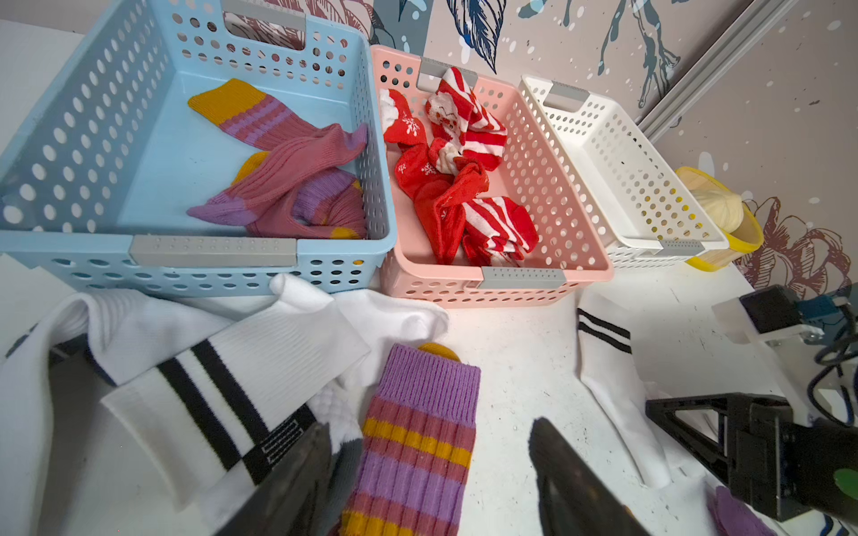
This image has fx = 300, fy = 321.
**What's the grasp width for the white sock at 201,408 in inches? Roughly is fine. Tell me briefly.**
Maybe 3 inches.

**I want to know how far the white sock at 201,408 is from the camera. Measure in inches. Roughly is fine. Tell me briefly.**
Around 7 inches.

**From the camera, how far is the blue basket in inches? Roughly is fine. Tell me briefly.**
The camera is 9 inches from the blue basket.

